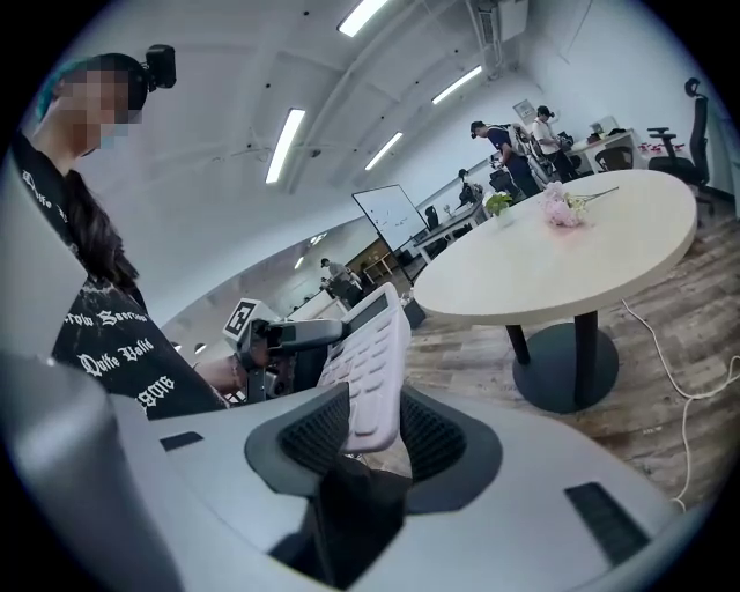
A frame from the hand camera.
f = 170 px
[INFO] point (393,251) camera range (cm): 226.6
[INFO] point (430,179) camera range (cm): 447.0
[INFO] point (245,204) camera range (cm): 311.4
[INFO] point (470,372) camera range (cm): 104.3
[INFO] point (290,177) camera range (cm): 336.4
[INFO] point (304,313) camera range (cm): 360.0
